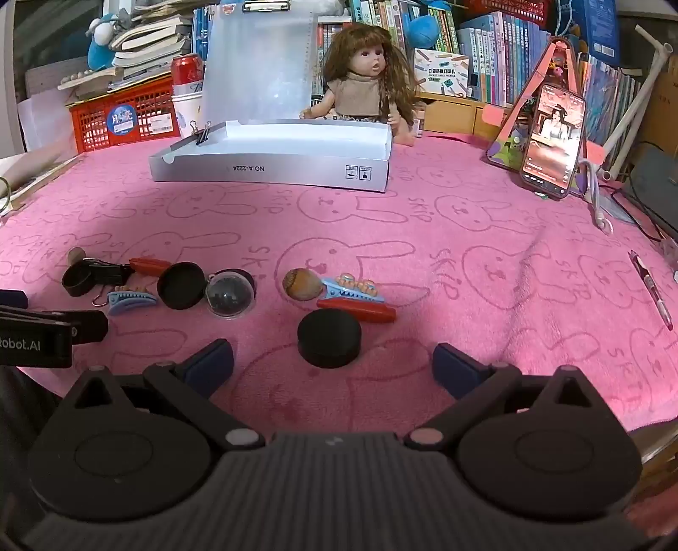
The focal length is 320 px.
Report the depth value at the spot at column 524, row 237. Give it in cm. Around 26.6 cm.
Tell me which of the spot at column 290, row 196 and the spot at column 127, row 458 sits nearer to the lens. The nearer one is the spot at column 127, row 458.
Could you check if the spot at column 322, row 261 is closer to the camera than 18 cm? nope
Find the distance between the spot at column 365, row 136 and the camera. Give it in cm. Looks like 49.1 cm.
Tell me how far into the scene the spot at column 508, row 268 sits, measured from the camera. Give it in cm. The depth is 22.5 cm.
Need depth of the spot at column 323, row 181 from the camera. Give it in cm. It's roughly 32.5 cm from the lens.
